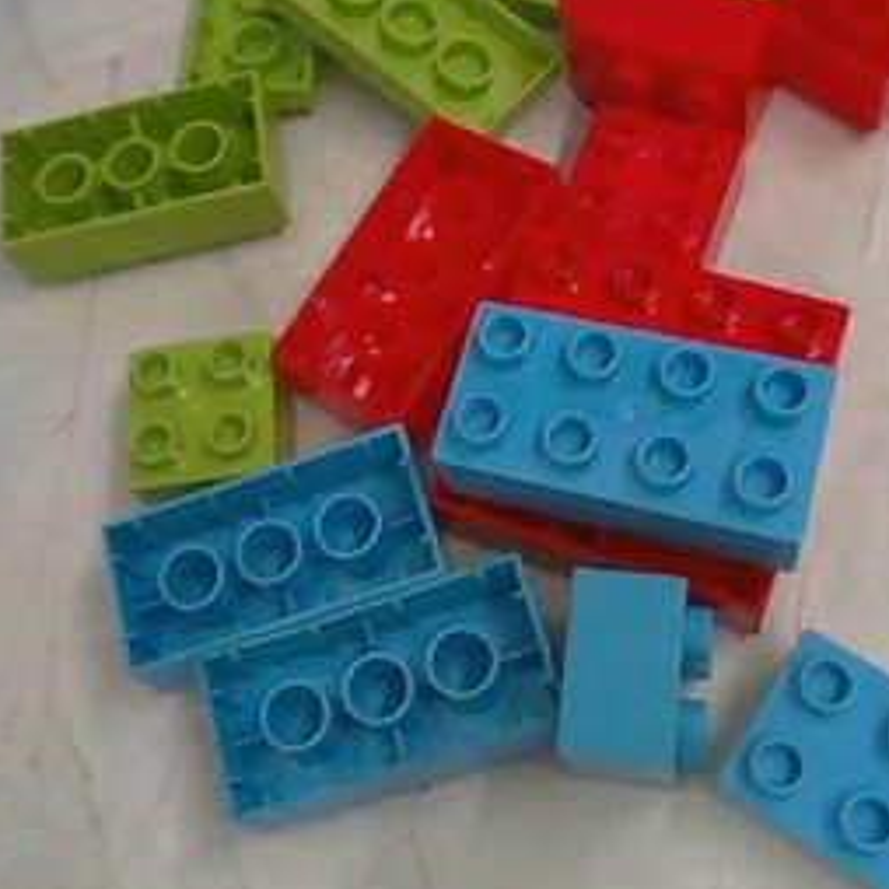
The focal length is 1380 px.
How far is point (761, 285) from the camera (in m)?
0.264
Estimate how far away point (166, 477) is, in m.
0.276
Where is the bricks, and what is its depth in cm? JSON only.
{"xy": [635, 432], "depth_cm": 23.3}
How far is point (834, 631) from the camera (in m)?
0.253
